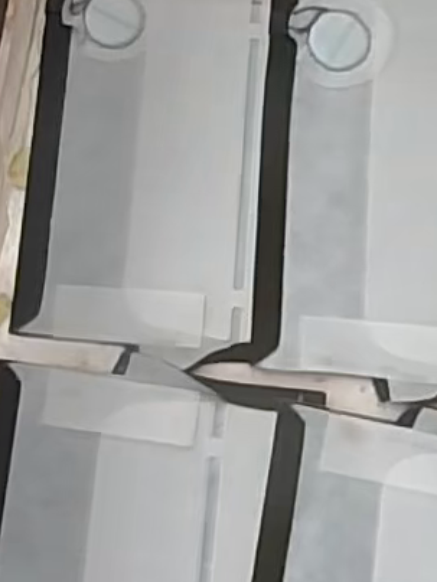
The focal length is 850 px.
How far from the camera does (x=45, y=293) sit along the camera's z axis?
0.935ft

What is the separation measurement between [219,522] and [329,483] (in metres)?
0.037

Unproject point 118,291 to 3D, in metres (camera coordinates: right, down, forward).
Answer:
(-0.034, 0.000, 0.286)

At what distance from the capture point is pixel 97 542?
0.878 feet

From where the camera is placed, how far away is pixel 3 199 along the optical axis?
0.292 meters

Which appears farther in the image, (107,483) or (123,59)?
(123,59)

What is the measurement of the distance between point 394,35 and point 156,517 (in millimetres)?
184

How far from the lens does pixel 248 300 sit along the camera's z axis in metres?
0.288

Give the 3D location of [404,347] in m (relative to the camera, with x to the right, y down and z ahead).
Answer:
(0.060, 0.019, 0.283)

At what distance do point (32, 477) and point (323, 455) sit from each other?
94 millimetres

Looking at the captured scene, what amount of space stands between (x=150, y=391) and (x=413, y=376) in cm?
8.5

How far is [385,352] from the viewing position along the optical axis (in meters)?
0.283

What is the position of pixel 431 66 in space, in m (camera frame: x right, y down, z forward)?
(0.073, -0.078, 0.302)

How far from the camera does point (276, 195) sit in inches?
11.68

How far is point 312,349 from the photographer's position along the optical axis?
0.281 m

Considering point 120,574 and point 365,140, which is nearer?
point 120,574

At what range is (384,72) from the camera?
0.301 metres

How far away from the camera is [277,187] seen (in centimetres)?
29.7

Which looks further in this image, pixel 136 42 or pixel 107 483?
pixel 136 42

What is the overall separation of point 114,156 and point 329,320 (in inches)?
3.65

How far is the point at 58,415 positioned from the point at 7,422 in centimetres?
1.7
